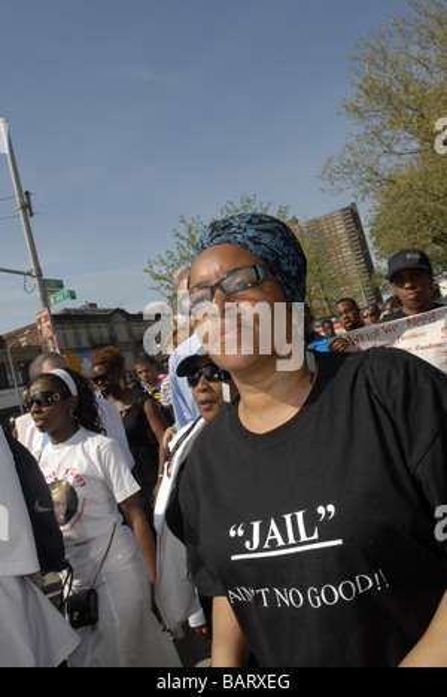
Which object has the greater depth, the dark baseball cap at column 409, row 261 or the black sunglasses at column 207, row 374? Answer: the dark baseball cap
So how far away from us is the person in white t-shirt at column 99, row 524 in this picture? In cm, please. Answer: 177.6 centimetres
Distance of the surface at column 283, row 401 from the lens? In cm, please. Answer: 101.6 centimetres
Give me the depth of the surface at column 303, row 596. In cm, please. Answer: 90.9 centimetres
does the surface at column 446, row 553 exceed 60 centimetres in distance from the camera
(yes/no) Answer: yes
